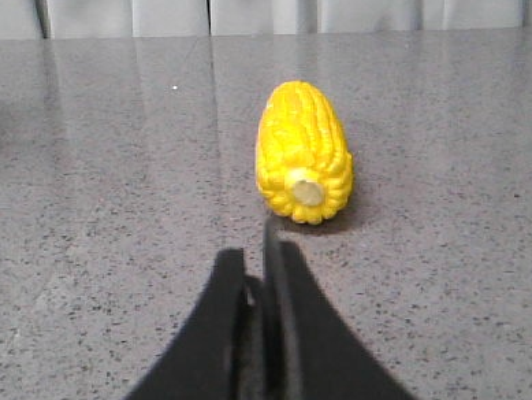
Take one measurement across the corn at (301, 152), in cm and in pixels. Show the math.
Real size ≈ 4.9 cm
Opposite edges: (256, 152), (349, 152)
Apparent size = 349 - 256 = 93 px
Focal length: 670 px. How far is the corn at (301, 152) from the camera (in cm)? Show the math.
Distance = focal length × real size / apparent size = 670 × 4.9 / 93 = 35.3 cm
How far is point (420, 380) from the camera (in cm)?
24.5
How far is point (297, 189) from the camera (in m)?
0.332
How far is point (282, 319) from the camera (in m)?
0.088
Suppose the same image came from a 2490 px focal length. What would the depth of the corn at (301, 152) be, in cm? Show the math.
Distance = focal length × real size / apparent size = 2490 × 4.9 / 93 = 131.2 cm
